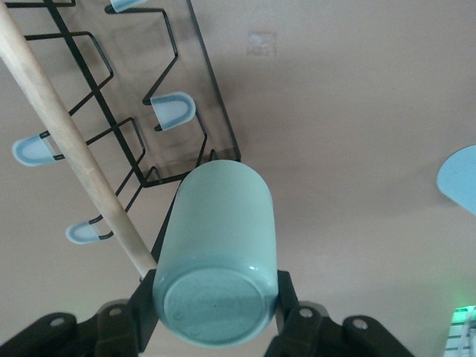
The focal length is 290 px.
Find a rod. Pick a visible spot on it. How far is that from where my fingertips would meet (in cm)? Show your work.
Where the fingertips would meet: pixel (220, 284), depth: about 16.4 cm
Rod: pixel (67, 142), depth: about 15.0 cm
Ahead = object depth - fingertip depth = 15.0 - 16.4 = -1.4 cm
Right of the fingertips: about -8.0 cm
Down from the fingertips: about -7.9 cm
Total distance = sqrt(ahead^2 + right^2 + down^2) = sqrt((-1.4)^2 + (-8.0)^2 + (-7.9)^2) = 11.3 cm
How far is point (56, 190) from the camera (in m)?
0.379
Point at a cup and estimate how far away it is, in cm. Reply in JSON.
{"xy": [220, 253], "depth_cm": 12.1}
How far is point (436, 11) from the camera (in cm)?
27.4
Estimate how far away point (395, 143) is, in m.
0.341
